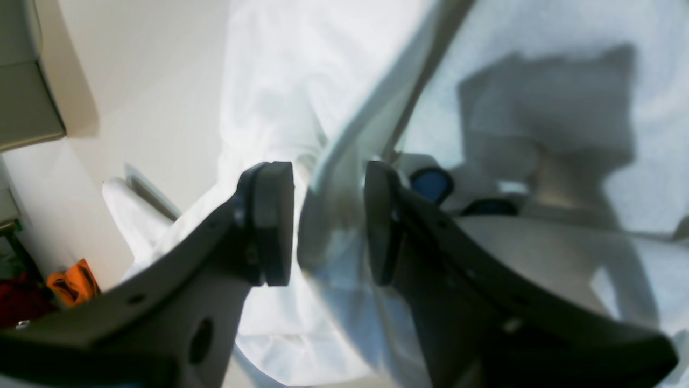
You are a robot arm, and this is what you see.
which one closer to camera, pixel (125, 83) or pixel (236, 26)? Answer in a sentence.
Pixel (236, 26) is nearer the lens.
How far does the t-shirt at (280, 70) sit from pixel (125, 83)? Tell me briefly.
roughly 19.1 cm
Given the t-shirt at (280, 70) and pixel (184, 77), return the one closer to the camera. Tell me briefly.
The t-shirt at (280, 70), it seems.
